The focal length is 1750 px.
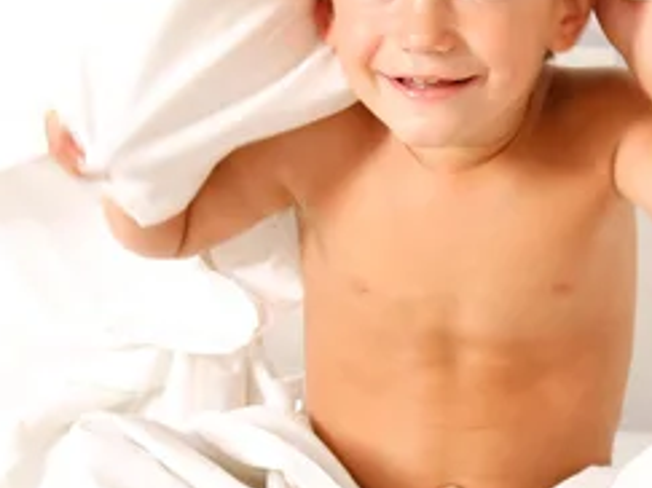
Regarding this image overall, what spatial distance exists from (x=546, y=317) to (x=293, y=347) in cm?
49

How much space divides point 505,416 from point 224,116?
0.75 ft

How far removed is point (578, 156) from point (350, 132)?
132 mm

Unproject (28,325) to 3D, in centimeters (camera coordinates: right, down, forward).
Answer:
(-19, 5, 112)

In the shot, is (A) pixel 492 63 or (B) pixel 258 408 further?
(B) pixel 258 408

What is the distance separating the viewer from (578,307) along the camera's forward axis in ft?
3.16

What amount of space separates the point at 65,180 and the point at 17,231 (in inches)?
1.7

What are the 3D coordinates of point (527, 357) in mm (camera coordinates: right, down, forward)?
(111, 63, 965)

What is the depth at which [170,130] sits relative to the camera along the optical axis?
0.91 m

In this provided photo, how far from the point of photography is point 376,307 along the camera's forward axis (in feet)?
3.21

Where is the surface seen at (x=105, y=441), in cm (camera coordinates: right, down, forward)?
(-11, 10, 93)

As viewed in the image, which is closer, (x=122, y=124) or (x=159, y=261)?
(x=122, y=124)

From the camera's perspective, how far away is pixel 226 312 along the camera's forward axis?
1.07 metres

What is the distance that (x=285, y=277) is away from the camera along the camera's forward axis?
1.08m

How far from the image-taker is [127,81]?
2.92ft

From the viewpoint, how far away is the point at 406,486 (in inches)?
38.8

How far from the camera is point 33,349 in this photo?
4.11ft

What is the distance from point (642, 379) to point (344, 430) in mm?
522

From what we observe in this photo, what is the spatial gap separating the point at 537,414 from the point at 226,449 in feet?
0.57

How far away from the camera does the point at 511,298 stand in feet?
3.12
